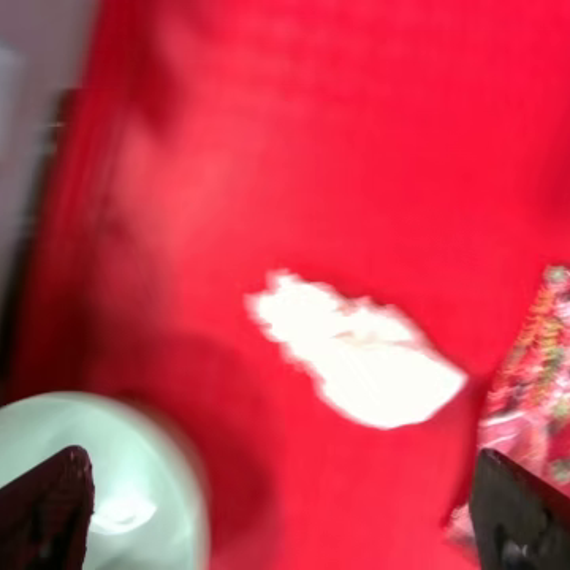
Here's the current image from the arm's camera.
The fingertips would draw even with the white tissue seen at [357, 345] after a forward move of 4.9 in.
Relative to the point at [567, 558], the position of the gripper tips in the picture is higher.
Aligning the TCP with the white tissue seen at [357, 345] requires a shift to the right.
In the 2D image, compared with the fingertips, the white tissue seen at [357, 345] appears higher.
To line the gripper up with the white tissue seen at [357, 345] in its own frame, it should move 1.3 in to the right and 1.9 in down.
